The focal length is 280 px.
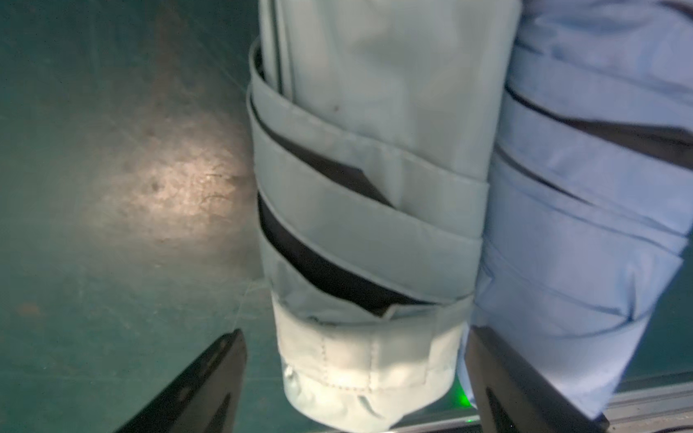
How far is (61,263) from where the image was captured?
10.0 cm

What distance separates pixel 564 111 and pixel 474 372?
7.8 centimetres

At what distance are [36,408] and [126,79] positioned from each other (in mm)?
160

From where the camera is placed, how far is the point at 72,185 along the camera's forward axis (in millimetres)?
87

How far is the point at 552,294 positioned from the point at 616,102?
50 mm

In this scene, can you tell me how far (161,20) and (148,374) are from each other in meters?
0.14

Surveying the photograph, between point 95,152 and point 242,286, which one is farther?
point 242,286

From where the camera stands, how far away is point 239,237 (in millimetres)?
103

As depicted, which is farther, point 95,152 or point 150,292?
point 150,292

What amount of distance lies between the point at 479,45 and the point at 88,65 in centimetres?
9.7

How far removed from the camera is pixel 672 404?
237mm

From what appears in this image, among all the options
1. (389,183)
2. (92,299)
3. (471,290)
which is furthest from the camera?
(92,299)

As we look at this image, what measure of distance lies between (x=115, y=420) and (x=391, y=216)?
0.18 meters

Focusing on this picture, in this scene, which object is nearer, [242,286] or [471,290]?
[471,290]

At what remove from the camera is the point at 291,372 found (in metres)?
0.10

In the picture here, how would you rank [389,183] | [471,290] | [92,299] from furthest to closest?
[92,299], [471,290], [389,183]

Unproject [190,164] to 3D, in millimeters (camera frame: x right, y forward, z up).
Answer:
(-49, 87, 16)

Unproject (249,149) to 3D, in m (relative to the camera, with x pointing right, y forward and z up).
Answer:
(-0.031, 0.087, 0.020)

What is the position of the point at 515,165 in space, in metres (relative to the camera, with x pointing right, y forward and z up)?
(0.045, 0.071, 0.013)

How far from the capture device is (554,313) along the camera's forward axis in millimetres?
83

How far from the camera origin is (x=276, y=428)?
17.8cm

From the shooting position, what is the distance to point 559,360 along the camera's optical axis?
0.09 meters

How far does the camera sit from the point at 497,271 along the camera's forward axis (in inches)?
3.40
